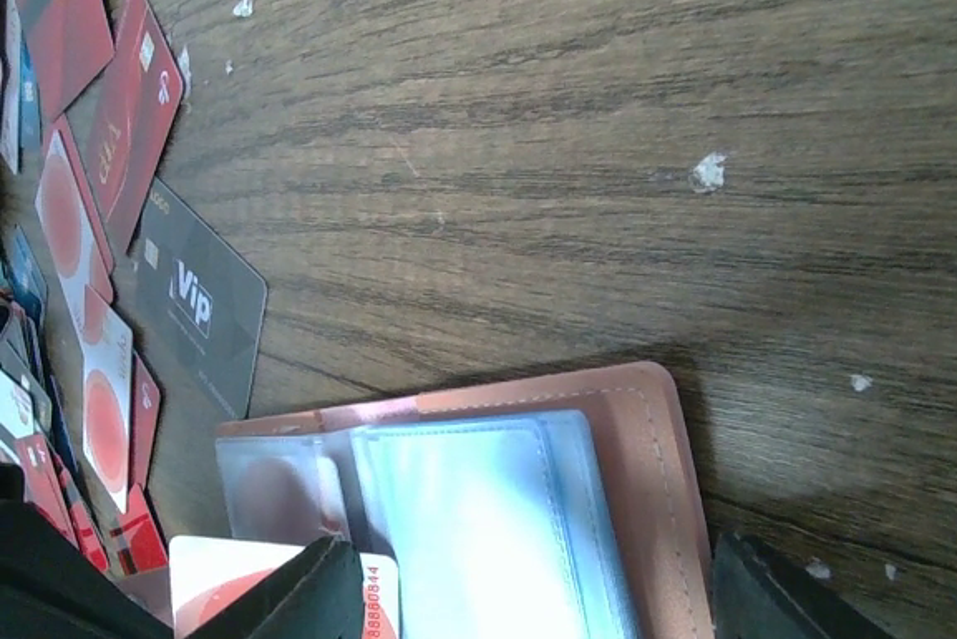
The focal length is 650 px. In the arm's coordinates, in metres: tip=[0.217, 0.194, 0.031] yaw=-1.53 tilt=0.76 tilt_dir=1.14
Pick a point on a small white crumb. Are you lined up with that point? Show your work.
Small white crumb: at (705, 176)
Going straight down, the gripper lands at: (583, 550)
Offset right in the picture ≈ 0.014 m
Offset up in the picture ≈ 0.058 m
Picture right, in the arm's axes = (cos(yaw), sin(yaw)) = (cos(-1.53), sin(-1.53)) = (0.041, -0.999)
Picture up, in the arm's axes = (-sin(yaw), cos(yaw)) = (0.999, 0.041)
Move = offset right * picture right + offset up * picture up = 0.014 * (0.041, -0.999) + 0.058 * (0.999, 0.041) = (0.059, -0.012) m
New position = tip + move = (0.217, 0.194) + (0.059, -0.012) = (0.276, 0.182) m
Length of the move = sqrt(0.059^2 + (-0.012)^2) = 0.060 m
Lined up (within 0.02 m)? 0.060 >= 0.02, so no
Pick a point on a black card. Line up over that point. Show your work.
Black card: at (201, 296)
Going straight down, the gripper lands at: (583, 550)
Offset right in the picture ≈ -0.155 m
Offset up in the picture ≈ 0.036 m
Picture right, in the arm's axes = (cos(yaw), sin(yaw)) = (cos(-1.53), sin(-1.53)) = (0.041, -0.999)
Picture up, in the arm's axes = (-sin(yaw), cos(yaw)) = (0.999, 0.041)
Move = offset right * picture right + offset up * picture up = -0.155 * (0.041, -0.999) + 0.036 * (0.999, 0.041) = (0.030, 0.156) m
New position = tip + move = (0.217, 0.194) + (0.030, 0.156) = (0.247, 0.350) m
Length of the move = sqrt(0.030^2 + 0.156^2) = 0.159 m
Lined up already (within 0.02 m)? 0.159 >= 0.02, so no
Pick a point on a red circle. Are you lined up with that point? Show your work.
Red circle: at (60, 199)
Going straight down, the gripper lands at: (583, 550)
Offset right in the picture ≈ -0.288 m
Offset up in the picture ≈ 0.075 m
Picture right, in the arm's axes = (cos(yaw), sin(yaw)) = (cos(-1.53), sin(-1.53)) = (0.041, -0.999)
Picture up, in the arm's axes = (-sin(yaw), cos(yaw)) = (0.999, 0.041)
Move = offset right * picture right + offset up * picture up = -0.288 * (0.041, -0.999) + 0.075 * (0.999, 0.041) = (0.063, 0.291) m
New position = tip + move = (0.217, 0.194) + (0.063, 0.291) = (0.280, 0.485) m
Length of the move = sqrt(0.063^2 + 0.291^2) = 0.298 m
Lined up (within 0.02 m)? 0.298 >= 0.02, so no
